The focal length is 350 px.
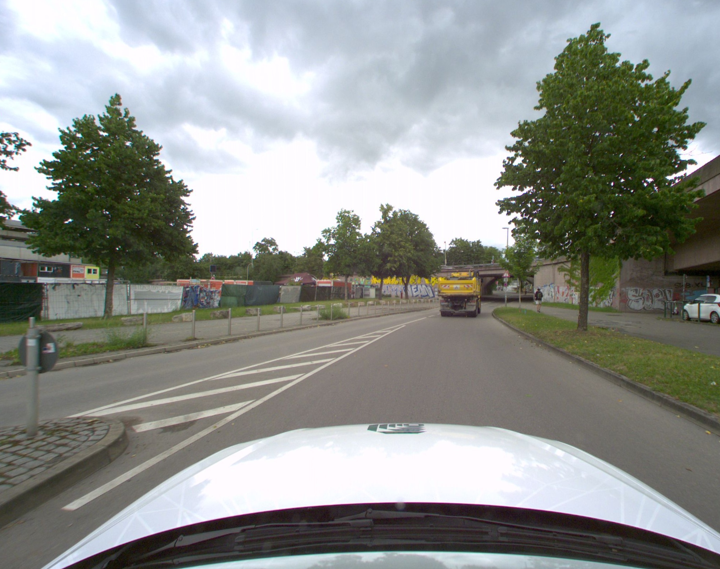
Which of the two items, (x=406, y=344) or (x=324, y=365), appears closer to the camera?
(x=324, y=365)

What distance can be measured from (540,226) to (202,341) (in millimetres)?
10963

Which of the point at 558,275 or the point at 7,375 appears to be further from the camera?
the point at 558,275

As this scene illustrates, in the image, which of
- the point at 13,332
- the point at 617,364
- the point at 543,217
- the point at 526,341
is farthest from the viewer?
the point at 13,332

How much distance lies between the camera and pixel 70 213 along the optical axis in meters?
15.7

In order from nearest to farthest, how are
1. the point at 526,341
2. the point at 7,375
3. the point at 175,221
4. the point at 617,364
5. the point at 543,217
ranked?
1. the point at 617,364
2. the point at 7,375
3. the point at 543,217
4. the point at 526,341
5. the point at 175,221

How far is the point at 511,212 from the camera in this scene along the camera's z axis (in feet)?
38.6

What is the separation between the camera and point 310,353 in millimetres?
9031

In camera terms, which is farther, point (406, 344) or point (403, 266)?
point (403, 266)

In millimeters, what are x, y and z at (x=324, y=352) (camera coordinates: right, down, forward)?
(-878, 1778, 9159)

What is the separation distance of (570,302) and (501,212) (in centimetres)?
3207

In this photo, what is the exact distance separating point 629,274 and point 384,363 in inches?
1094

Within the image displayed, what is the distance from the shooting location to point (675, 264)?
24.5 metres

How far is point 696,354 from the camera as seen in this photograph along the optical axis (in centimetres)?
653

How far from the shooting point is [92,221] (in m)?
15.4

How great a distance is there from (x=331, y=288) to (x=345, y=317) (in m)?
22.9

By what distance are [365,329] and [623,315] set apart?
18.8 meters

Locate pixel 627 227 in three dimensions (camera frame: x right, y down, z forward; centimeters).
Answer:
(767, -161, 924)

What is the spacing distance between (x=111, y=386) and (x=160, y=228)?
12.8 m

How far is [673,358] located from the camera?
6406mm

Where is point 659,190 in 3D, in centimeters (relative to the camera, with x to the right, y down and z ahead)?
(782, -242, 836)

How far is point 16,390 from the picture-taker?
233 inches

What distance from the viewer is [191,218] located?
18.2 meters
